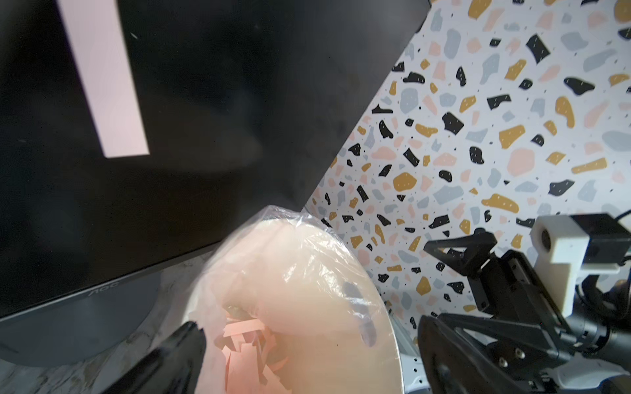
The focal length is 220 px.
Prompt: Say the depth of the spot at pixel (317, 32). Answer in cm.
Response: 17.9

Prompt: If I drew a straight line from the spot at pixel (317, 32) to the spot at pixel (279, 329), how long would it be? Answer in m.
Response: 0.405

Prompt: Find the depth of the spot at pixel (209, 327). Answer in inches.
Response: 8.0

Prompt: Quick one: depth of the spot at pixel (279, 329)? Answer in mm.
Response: 393

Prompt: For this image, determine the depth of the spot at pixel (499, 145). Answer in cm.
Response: 54.7

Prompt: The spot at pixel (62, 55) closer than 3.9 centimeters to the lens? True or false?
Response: False

